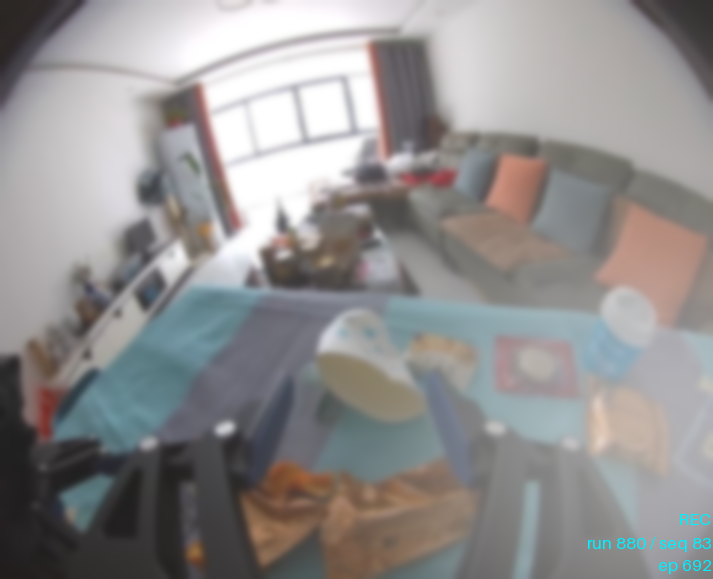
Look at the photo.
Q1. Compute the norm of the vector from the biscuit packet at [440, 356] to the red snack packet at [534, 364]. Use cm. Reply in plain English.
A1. I'd say 8.7 cm.

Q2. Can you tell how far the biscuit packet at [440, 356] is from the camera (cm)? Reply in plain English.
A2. 21.8 cm or so.

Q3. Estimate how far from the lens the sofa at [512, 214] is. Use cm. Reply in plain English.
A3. It's about 136.1 cm away.

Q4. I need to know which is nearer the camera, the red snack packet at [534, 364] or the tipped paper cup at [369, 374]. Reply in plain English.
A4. The tipped paper cup is closer.

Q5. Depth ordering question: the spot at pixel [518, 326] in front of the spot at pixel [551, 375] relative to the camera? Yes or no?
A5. no

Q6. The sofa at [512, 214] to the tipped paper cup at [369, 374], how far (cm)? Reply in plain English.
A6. Approximately 161.4 cm.

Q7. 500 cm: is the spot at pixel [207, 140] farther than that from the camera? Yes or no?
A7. no

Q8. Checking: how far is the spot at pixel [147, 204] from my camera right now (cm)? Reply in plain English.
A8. Roughly 218.3 cm from the viewpoint.

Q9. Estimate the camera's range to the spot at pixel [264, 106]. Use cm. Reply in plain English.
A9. Roughly 358.9 cm from the viewpoint.

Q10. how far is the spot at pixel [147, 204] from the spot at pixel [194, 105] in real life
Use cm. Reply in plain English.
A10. Straight line: 147.8 cm.

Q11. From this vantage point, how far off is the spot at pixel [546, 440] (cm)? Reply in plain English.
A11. It's roughly 14.8 cm from the lens.

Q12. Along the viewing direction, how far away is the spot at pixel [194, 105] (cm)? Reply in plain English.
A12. I'd say 228.7 cm.

